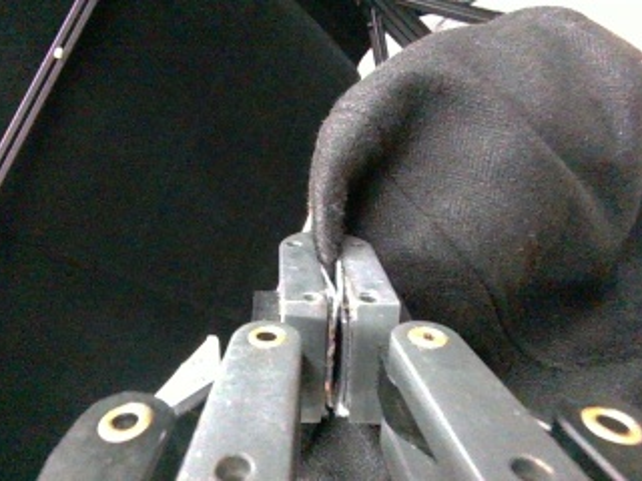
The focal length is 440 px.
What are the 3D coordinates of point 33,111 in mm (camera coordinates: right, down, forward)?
(-670, -302, 955)

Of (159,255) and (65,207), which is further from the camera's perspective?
(159,255)

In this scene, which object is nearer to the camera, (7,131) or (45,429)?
(7,131)

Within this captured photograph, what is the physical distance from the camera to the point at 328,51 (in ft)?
4.640

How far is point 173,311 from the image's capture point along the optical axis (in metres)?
1.267

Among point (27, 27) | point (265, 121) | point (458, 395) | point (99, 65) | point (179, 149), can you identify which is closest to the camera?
point (458, 395)

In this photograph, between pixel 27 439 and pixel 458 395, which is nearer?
pixel 458 395

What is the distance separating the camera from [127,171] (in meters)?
1.124

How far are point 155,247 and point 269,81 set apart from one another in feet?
1.996

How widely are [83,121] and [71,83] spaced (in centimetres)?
9.2

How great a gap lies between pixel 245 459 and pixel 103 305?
49.42 inches

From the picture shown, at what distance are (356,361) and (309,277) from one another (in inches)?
0.80

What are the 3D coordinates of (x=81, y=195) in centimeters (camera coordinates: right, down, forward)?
(-61.5, -11.6, 106.6)

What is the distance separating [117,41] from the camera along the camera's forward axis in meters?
1.055

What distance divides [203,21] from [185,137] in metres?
0.322

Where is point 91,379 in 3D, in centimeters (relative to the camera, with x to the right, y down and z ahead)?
(-64.2, 39.0, 116.4)

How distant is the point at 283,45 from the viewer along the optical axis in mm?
1330

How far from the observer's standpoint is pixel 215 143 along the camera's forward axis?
1.256 meters

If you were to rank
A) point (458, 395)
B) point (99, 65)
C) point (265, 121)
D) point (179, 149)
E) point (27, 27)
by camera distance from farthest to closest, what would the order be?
point (265, 121), point (179, 149), point (99, 65), point (27, 27), point (458, 395)

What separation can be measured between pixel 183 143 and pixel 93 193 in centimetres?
28.0

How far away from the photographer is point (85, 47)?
1012 millimetres

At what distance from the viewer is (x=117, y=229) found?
1.134 meters

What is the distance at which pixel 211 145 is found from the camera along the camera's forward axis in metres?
1.249
